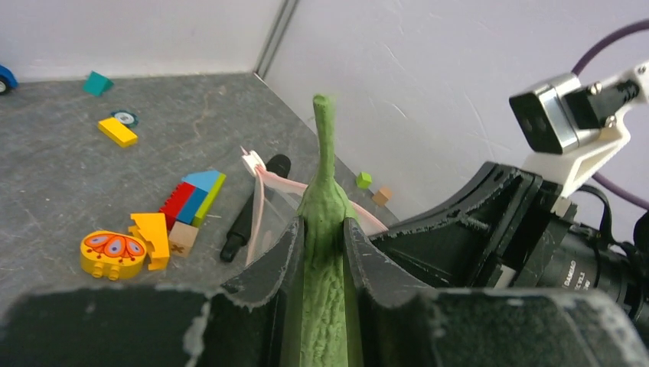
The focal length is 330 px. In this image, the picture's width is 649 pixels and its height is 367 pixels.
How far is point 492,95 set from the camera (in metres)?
0.590

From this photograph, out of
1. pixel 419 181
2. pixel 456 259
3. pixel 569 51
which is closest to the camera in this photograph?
pixel 456 259

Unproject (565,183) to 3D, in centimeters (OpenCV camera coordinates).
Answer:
(12.6, -0.1, 17.5)

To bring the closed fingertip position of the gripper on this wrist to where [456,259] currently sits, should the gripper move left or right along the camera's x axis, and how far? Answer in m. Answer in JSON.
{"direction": "right", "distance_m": 0.077}

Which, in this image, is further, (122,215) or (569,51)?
(569,51)

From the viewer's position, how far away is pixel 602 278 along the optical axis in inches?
6.91

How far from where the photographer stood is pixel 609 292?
0.570 feet

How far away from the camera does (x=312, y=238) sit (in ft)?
0.374

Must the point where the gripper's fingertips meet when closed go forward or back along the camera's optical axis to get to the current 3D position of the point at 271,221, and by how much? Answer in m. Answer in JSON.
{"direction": "forward", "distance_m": 0.079}

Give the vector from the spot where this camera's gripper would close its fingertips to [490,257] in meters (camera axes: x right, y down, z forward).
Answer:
(0.091, 0.022, 0.033)

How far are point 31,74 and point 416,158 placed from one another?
0.681m

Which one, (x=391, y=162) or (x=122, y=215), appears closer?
(x=122, y=215)

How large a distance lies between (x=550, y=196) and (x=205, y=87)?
68.2 centimetres

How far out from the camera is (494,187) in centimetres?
18.4

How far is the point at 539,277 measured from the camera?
6.67 inches

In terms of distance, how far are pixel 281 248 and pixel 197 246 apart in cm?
39.0

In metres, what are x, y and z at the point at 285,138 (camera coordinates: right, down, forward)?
(-0.095, -0.101, 0.718)

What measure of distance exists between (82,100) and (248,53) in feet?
1.310

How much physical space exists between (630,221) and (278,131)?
0.647m

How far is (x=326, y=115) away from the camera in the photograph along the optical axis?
0.110 metres

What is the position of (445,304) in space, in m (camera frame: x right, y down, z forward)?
(0.011, 0.012, 0.033)

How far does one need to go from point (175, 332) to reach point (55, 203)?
19.01 inches

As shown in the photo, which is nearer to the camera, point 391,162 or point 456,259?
point 456,259

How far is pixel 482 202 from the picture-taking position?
184 millimetres

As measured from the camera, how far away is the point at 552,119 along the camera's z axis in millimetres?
180

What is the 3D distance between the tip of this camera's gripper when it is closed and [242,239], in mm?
344

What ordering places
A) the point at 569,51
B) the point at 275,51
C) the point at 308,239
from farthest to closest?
the point at 275,51 → the point at 569,51 → the point at 308,239
